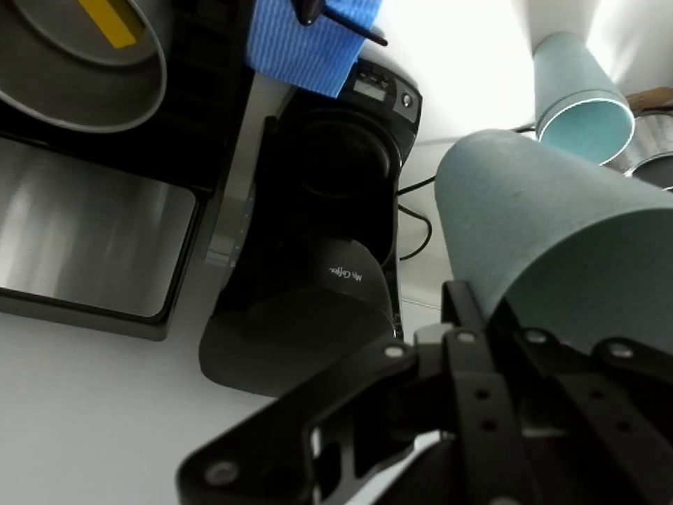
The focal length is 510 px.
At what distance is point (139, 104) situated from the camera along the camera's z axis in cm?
53.7

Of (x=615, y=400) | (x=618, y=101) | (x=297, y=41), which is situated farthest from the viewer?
(x=297, y=41)

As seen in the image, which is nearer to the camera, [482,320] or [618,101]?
[482,320]

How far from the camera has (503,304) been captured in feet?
0.475

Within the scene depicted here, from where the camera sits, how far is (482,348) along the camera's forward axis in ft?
0.393

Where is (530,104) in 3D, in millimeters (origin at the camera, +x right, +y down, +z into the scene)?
(239, -182, 617)

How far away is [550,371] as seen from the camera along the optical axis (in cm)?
10.4

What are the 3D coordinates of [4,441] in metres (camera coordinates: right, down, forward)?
(-0.336, 0.193, 0.553)

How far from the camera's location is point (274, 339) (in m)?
0.493

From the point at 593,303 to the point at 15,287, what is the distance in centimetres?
52.3

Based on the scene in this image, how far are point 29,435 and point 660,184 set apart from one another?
2.298 feet

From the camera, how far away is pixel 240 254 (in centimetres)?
52.8

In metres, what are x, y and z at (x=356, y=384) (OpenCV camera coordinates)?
(0.004, 0.028, 0.107)

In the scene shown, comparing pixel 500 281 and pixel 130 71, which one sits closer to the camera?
pixel 500 281

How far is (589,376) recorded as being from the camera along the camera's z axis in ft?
0.327

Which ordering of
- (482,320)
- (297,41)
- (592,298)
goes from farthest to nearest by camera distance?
(297,41) → (592,298) → (482,320)

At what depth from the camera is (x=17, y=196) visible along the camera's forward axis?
1.849 ft

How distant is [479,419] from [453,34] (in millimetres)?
545

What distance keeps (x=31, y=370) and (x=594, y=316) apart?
0.594 metres

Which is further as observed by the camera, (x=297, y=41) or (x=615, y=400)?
(x=297, y=41)

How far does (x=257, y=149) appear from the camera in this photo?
709mm

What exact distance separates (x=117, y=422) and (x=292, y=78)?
0.428 m

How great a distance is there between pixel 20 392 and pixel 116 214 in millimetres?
213
